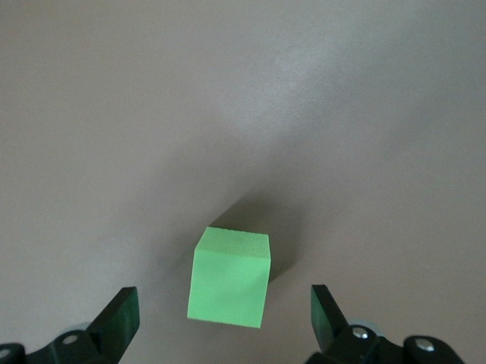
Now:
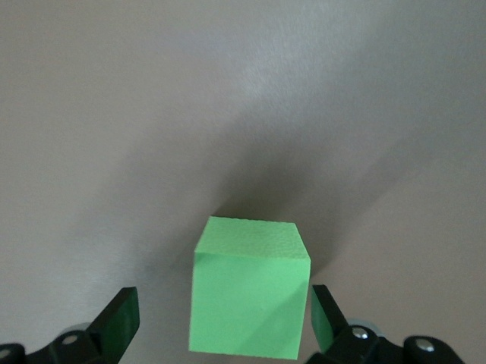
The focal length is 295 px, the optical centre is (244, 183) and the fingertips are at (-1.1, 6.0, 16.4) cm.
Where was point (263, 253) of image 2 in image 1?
[240, 254]
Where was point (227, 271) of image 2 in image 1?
[215, 264]
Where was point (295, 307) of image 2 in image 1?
[259, 291]
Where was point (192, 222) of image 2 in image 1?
[194, 230]
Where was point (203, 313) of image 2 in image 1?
[198, 291]
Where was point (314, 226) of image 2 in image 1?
[283, 237]
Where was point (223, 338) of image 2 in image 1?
[210, 310]
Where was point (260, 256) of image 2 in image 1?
[238, 255]
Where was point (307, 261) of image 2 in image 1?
[268, 260]
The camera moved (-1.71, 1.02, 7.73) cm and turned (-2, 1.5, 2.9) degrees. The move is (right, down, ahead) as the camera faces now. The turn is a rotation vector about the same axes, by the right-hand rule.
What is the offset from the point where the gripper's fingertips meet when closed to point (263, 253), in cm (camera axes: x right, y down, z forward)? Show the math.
In image 1: (240, 254)
Lens distortion: small
With the camera's turn undone = (240, 254) rotated by (2, -1.5, -2.9) degrees = (236, 244)
Parallax in x = 236 − 263 = -27 px
Pixels from centre = 236 − 244 = -8 px
Depth = (focal length × move right − pixels from centre × move ahead) ÷ parallax = (295 × (-1.71) − (-8) × 7.73) ÷ (-27) = (-504.45 − (-61.84)) ÷ (-27) = -442.61 ÷ (-27) = 16.4 cm
Right of the camera = (x − centre x) × depth ÷ focal length = (263 − 244) × 16.4 ÷ 295 = 1.1 cm
Down from the camera = (y − centre y) × depth ÷ focal length = (253 − 183) × 16.4 ÷ 295 = 3.9 cm
Offset = (right, down, depth) − fingertips = (1.1, 3.9, 16.4) − (-1.1, 6.0, 16.4) = (2.2, -2.1, 0.0) cm
Between the fingers? no
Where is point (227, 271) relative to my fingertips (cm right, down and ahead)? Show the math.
In image 1: (215, 264)
Lens distortion: small
With the camera's turn undone = (215, 264) rotated by (2, -1.5, -2.9) degrees = (211, 255)
Parallax in x = 211 − 227 = -16 px
Pixels from centre = 211 − 244 = -33 px
Depth = (focal length × move right − pixels from centre × move ahead) ÷ parallax = (295 × (-1.71) − (-33) × 7.73) ÷ (-16) = (-504.45 − (-255.09)) ÷ (-16) = -249.36 ÷ (-16) = 15.6 cm
Right of the camera = (x − centre x) × depth ÷ focal length = (227 − 244) × 15.6 ÷ 295 = -0.9 cm
Down from the camera = (y − centre y) × depth ÷ focal length = (271 − 183) × 15.6 ÷ 295 = 4.7 cm
Offset = (right, down, depth) − fingertips = (-0.9, 4.7, 15.6) − (-1.1, 6.0, 16.4) = (0.2, -1.3, -0.8) cm
Between the fingers? maybe
